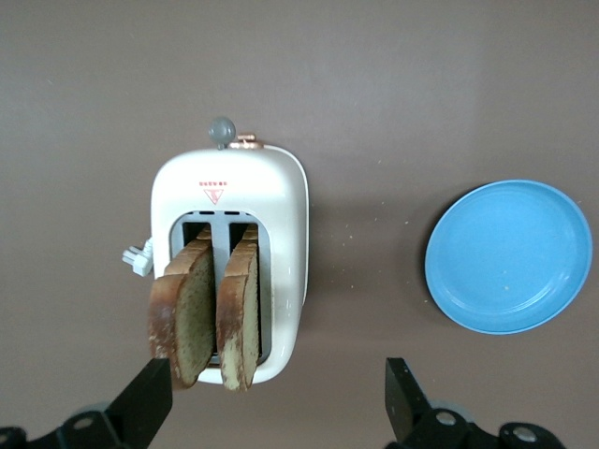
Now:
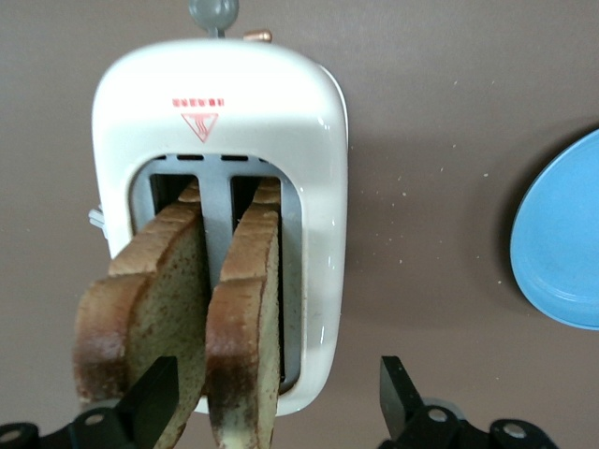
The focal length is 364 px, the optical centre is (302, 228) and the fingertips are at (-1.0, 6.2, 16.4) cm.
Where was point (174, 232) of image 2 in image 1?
[197, 254]
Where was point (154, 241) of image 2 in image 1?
[187, 258]
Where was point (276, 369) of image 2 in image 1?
[255, 335]
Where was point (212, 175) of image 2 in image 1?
[219, 222]
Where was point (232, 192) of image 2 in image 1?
[230, 232]
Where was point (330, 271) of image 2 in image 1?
[288, 277]
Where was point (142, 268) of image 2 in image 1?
[181, 272]
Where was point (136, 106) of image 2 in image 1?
[178, 185]
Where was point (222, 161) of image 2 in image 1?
[224, 214]
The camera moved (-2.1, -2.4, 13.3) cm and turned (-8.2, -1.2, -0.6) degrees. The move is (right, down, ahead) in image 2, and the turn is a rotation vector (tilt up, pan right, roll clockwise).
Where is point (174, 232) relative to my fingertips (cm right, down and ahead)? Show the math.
In image 1: (197, 254)
Lens distortion: small
Corrected for the turn = (197, 254) rotated by (8.2, 1.2, 0.6) degrees = (205, 201)
Disparity in x = 205 - 174 = 31 px
Pixels from centre = 205 - 302 = -97 px
Depth = (focal length · move right - pixels from centre · move ahead) / disparity = (364 · (-2.1) - (-97) · 13.3) / 31 = (-764.4 - (-1290.1)) / 31 = 525.7 / 31 = 17.0 cm
Right of the camera = (x - centre x) · depth / focal length = (174 - 302) · 17.0 / 364 = -6.0 cm
Down from the camera = (y - centre y) · depth / focal length = (232 - 228) · 17.0 / 364 = 0.2 cm
From the fingertips = (right, down, depth) - fingertips = (-6.0, 0.2, 17.0) - (-1.0, 6.2, 16.4) = (-5.0, -6.0, 0.6) cm
Is that point where the fingertips would close? no
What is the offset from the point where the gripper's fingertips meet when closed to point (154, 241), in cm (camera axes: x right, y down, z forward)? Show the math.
In image 1: (187, 258)
Lens distortion: small
Corrected for the turn = (187, 258) rotated by (8.2, 1.2, 0.6) degrees = (195, 205)
Disparity in x = 195 - 154 = 41 px
Pixels from centre = 195 - 302 = -107 px
Depth = (focal length · move right - pixels from centre · move ahead) / disparity = (364 · (-2.1) - (-107) · 13.3) / 41 = (-764.4 - (-1423.1)) / 41 = 658.7 / 41 = 16.1 cm
Right of the camera = (x - centre x) · depth / focal length = (154 - 302) · 16.1 / 364 = -6.5 cm
Down from the camera = (y - centre y) · depth / focal length = (241 - 228) · 16.1 / 364 = 0.6 cm
From the fingertips = (right, down, depth) - fingertips = (-6.5, 0.6, 16.1) - (-1.0, 6.2, 16.4) = (-5.5, -5.6, -0.3) cm
Is that point where the fingertips would close? no
